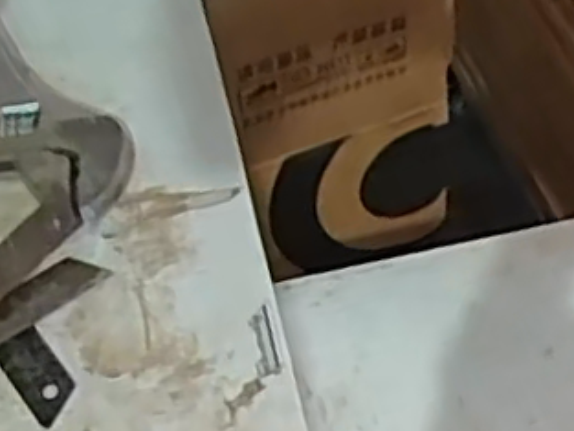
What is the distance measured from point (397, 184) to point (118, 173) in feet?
2.819

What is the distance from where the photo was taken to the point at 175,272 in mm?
384

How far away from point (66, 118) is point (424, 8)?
0.373m

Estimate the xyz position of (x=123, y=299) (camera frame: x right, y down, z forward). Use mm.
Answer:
(-59, 31, 378)

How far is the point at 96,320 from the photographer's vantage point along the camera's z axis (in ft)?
1.218

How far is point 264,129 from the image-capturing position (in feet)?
2.457

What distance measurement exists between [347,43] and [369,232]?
199 mm

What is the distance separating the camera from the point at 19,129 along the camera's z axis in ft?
1.395

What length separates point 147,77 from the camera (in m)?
0.439

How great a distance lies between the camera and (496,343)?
632 millimetres

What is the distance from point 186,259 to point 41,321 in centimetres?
5.6

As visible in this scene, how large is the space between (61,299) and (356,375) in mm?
284

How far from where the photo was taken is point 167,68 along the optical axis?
442mm

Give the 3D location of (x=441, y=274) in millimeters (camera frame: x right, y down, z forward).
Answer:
(99, 38, 668)

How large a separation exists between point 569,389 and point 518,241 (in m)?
0.115

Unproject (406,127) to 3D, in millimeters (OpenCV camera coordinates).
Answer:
(90, -65, 796)

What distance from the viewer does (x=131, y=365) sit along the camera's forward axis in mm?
358

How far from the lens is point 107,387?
0.354 m
